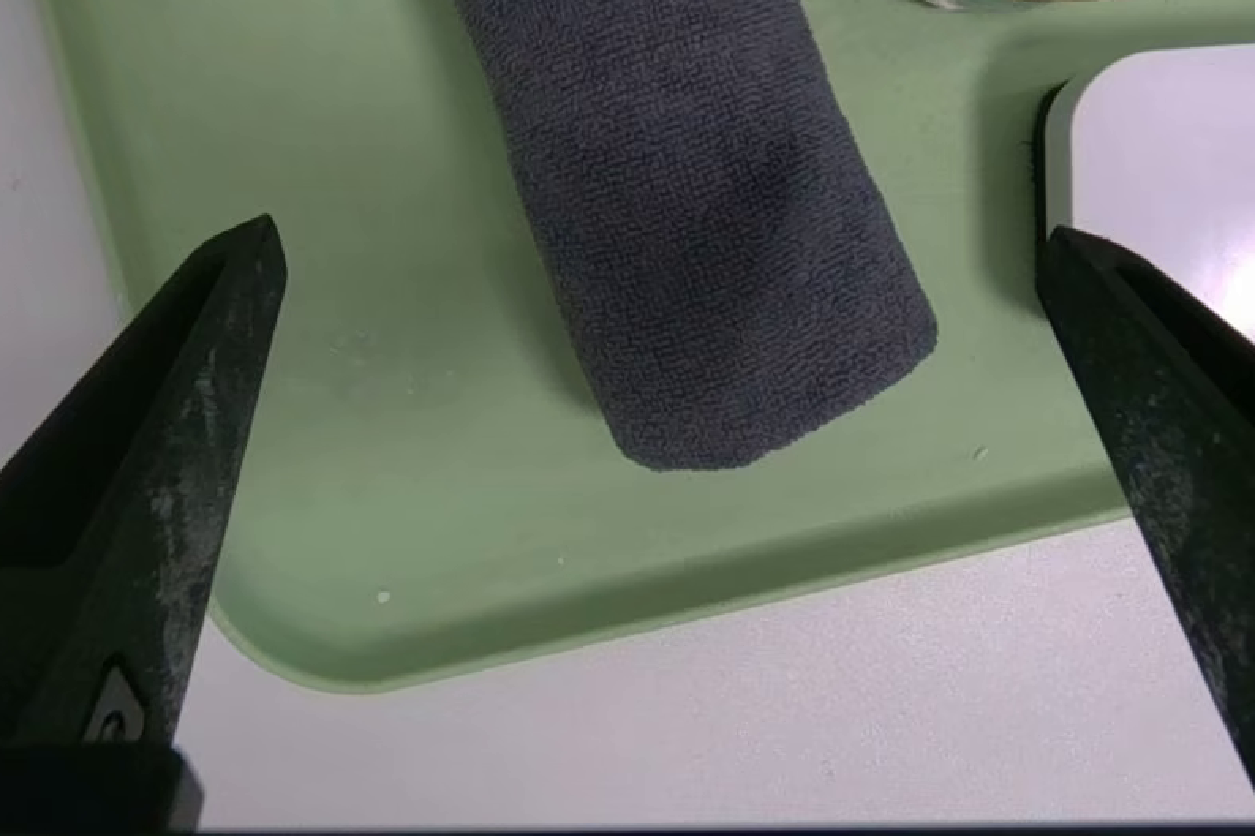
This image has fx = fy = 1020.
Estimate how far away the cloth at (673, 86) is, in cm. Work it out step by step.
Real size ~ 5.7 cm
Opposite edges: (507, 151), (811, 33)
Apparent size = sqrt((811 - 507)**2 + (151 - 33)**2) = 326 px
Depth = focal length * real size / apparent size = 1020 * 5.7 / 326 = 17.8 cm
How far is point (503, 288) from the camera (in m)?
0.22
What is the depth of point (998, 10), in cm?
20.9
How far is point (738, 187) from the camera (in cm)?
16.8
